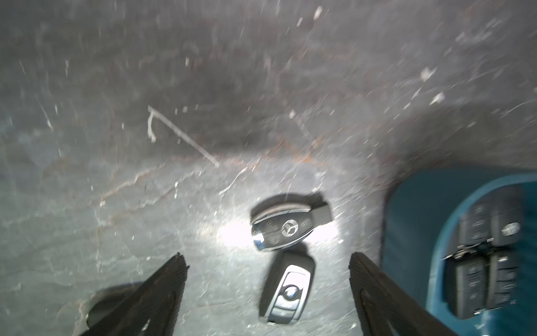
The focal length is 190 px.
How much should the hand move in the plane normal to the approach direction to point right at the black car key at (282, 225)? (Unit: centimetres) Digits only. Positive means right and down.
(1.3, 3.2)
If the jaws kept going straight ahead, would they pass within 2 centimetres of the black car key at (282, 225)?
no
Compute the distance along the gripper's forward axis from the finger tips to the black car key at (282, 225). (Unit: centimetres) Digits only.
5.9
